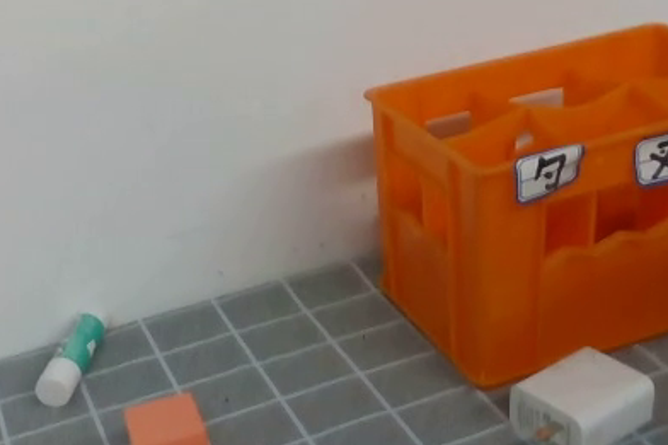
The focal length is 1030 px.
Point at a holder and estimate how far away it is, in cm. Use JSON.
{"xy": [633, 270], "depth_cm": 55.8}
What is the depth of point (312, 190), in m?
0.67
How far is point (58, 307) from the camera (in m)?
0.65
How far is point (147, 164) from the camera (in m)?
0.62
